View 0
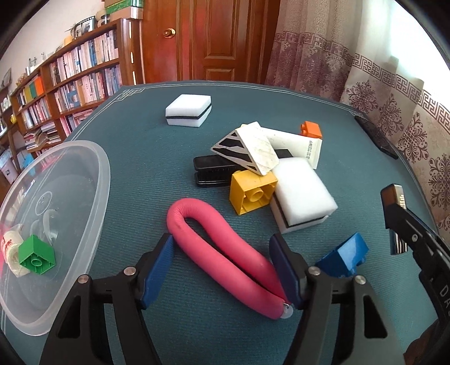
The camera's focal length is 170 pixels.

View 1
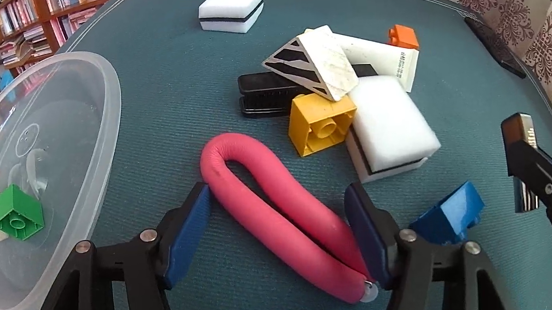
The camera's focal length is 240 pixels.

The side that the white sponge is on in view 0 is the right.
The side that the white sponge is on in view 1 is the right.
